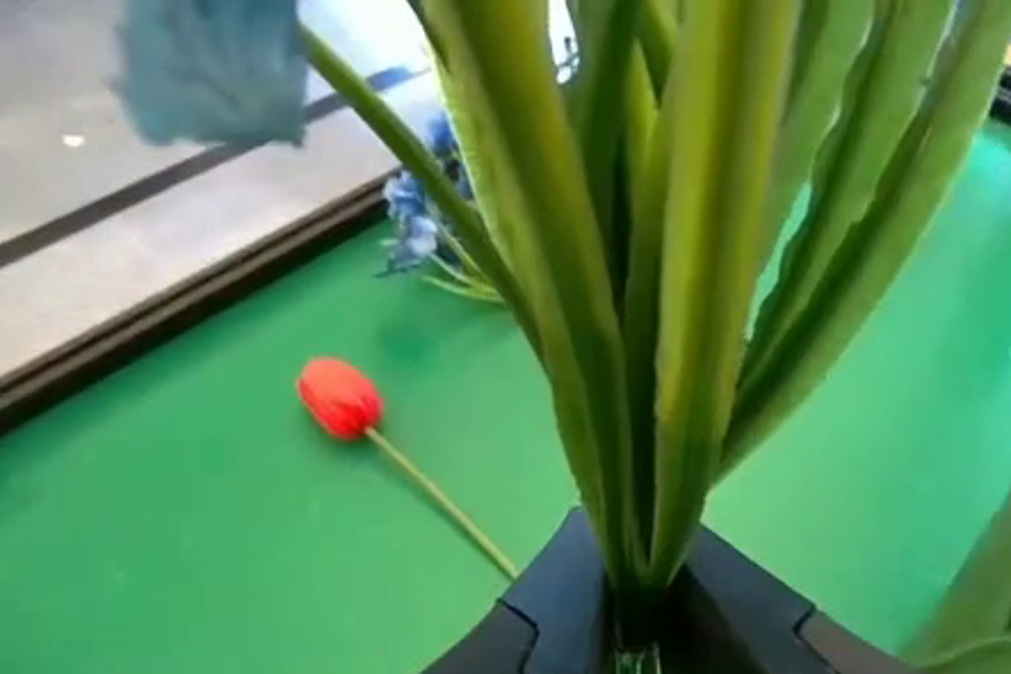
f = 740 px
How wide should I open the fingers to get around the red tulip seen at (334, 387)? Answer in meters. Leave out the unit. 0.033
